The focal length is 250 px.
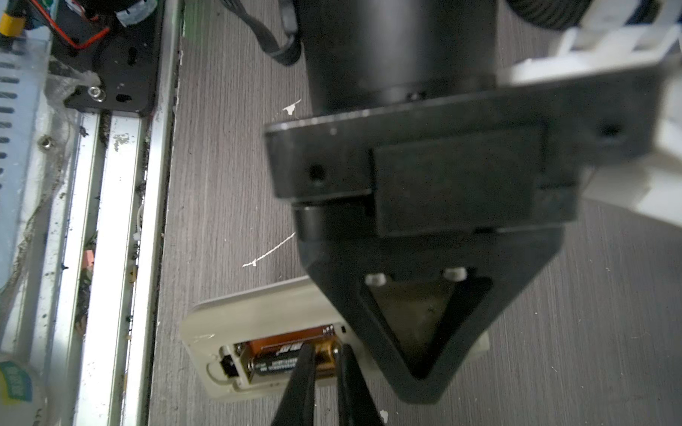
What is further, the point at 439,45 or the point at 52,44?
the point at 52,44

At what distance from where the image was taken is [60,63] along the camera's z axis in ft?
0.606

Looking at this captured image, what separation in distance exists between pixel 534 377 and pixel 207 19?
477 millimetres

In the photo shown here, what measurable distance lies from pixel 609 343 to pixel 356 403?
412 mm

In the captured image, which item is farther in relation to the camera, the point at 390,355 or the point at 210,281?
the point at 210,281

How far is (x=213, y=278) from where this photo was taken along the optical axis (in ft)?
0.677

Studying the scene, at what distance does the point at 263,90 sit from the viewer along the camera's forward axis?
23.9 cm

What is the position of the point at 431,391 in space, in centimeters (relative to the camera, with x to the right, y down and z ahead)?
(3.4, 6.3, 9.7)

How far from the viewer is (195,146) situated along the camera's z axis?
0.708 ft

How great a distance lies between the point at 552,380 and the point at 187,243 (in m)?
0.394

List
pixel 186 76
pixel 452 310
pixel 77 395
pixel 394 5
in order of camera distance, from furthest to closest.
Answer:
pixel 186 76 > pixel 77 395 > pixel 452 310 > pixel 394 5

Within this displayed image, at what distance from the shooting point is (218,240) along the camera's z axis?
211 millimetres

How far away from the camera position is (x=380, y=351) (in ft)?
0.292

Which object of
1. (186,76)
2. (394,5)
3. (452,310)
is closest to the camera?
(394,5)

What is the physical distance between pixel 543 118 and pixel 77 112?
29.1 centimetres

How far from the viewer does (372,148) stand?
0.137ft

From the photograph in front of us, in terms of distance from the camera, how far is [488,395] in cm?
26.2

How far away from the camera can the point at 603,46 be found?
75mm

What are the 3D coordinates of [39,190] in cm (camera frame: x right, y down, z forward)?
(-22.7, -1.6, 17.6)

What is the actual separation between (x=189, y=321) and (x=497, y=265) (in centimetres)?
11.9

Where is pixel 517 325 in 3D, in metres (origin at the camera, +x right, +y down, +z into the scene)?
(0.189, 0.114, 0.282)

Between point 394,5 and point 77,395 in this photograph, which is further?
point 77,395

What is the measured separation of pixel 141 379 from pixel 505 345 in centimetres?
33.8
